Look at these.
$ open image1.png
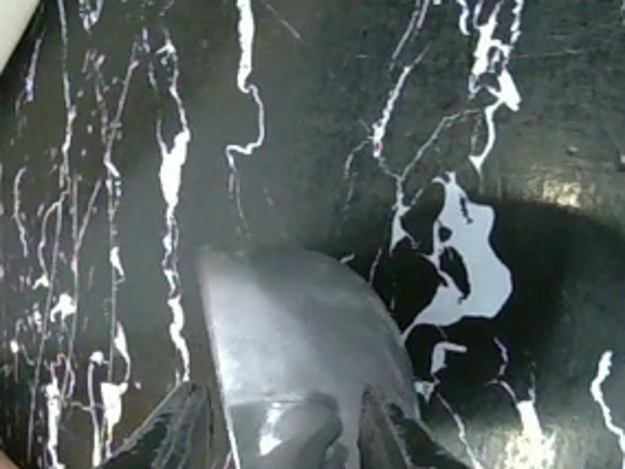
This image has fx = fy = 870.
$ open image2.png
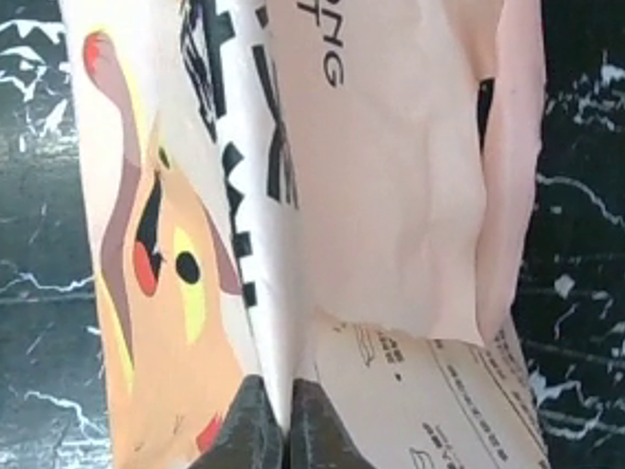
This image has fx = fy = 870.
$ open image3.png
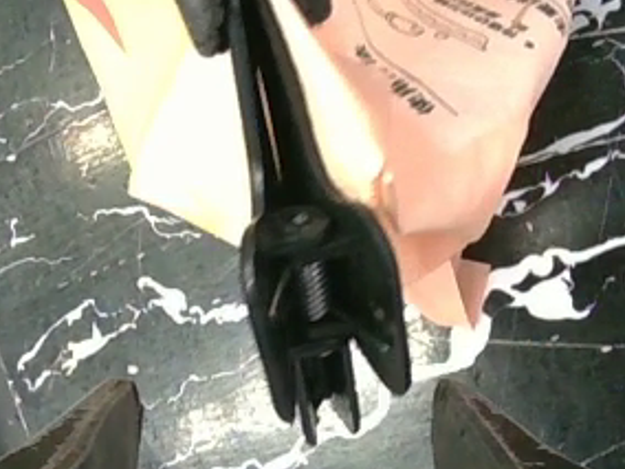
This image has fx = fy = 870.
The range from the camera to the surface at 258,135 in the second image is 12.8 cm.
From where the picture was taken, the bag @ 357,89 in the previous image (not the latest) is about 18.1 cm away.
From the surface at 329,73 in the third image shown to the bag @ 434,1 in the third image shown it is 6.4 cm.
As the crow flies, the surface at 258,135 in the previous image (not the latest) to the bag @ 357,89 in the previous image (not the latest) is 5.8 cm.
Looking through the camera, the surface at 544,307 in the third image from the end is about 21.9 cm away.
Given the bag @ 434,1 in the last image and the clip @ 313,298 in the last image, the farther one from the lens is the bag.
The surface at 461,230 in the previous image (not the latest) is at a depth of 19.7 cm.
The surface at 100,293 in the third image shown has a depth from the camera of 31.7 cm.
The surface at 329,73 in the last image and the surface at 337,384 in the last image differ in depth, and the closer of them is the surface at 329,73 in the last image.
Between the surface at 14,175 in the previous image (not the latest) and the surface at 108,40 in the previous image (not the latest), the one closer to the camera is the surface at 108,40 in the previous image (not the latest).
